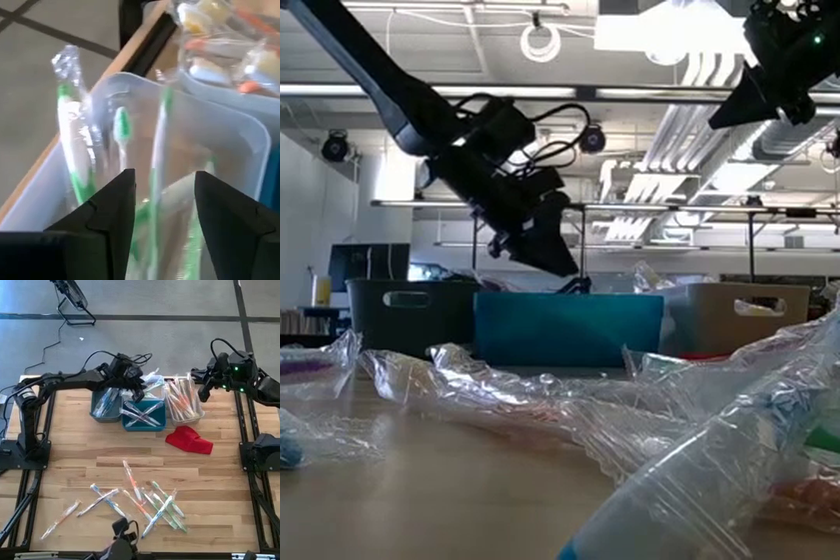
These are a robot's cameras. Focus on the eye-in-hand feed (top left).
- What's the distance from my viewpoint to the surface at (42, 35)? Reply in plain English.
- Along the camera's viewing axis, the surface at (42, 35) is 163.2 centimeters out.
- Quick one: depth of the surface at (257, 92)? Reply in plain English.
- The distance between the lens and the surface at (257, 92) is 16.8 centimeters.
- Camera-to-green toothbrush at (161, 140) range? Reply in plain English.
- From the lens, the green toothbrush at (161, 140) is about 17.3 centimeters away.
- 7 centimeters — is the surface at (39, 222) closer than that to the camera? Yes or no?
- No
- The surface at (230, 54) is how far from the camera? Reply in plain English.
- The surface at (230, 54) is at a depth of 18.9 centimeters.
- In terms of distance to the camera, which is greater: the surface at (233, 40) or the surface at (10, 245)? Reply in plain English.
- Between the surface at (233, 40) and the surface at (10, 245), the more distant from the lens is the surface at (233, 40).
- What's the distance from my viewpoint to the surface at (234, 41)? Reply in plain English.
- The camera sees the surface at (234, 41) at a depth of 19.0 centimeters.
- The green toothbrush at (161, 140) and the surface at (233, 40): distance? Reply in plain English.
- The estimated distance from the surface at (233, 40) to the green toothbrush at (161, 140) is 9.6 centimeters.
